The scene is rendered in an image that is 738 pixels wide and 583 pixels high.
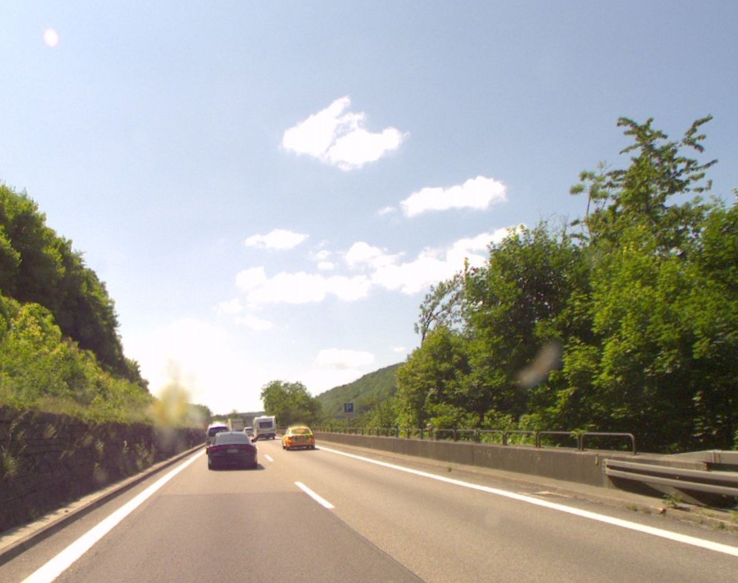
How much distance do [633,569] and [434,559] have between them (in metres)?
1.95

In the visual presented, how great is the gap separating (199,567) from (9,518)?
12.5 feet

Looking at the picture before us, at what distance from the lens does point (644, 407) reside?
2191 cm

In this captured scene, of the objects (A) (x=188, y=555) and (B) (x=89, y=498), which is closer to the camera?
(A) (x=188, y=555)

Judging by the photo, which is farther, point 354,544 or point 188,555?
point 354,544

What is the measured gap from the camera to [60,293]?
6045 cm

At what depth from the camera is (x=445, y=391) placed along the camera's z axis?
35.8 metres

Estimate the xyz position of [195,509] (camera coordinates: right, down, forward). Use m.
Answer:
(-3.30, 4.08, 11.88)

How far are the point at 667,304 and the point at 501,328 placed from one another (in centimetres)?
468

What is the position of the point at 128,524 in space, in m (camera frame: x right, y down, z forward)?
(-3.83, 3.63, 9.62)

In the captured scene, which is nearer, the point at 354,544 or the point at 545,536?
the point at 354,544

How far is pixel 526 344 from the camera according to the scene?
82.7 feet

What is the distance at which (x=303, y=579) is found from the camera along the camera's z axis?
6.20 meters

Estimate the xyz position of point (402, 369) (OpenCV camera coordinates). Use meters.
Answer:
(1.71, 4.78, 41.89)

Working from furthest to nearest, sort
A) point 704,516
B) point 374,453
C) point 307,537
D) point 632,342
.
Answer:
1. point 374,453
2. point 632,342
3. point 704,516
4. point 307,537

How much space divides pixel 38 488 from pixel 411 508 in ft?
22.3

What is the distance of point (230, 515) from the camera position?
10.8 meters

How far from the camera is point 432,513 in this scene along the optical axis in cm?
1148

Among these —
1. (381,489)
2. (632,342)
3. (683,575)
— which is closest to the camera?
(683,575)

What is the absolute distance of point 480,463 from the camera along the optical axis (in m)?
20.6

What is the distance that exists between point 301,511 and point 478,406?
25734mm

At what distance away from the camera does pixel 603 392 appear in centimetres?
2219

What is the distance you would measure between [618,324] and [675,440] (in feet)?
18.0
